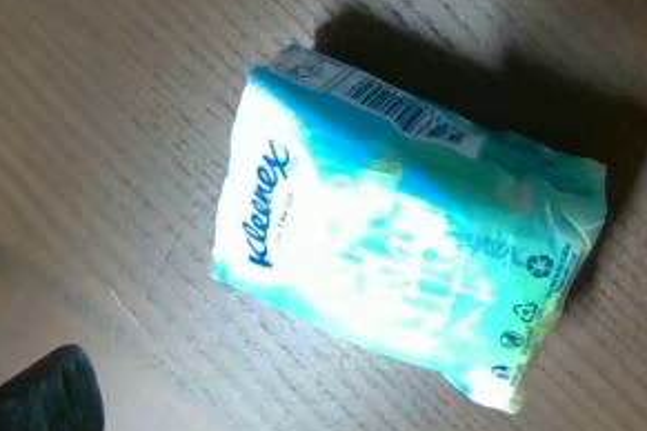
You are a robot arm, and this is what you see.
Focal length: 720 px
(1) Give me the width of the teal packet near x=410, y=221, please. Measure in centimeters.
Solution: 7 cm
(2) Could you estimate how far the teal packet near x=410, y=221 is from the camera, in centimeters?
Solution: 13 cm
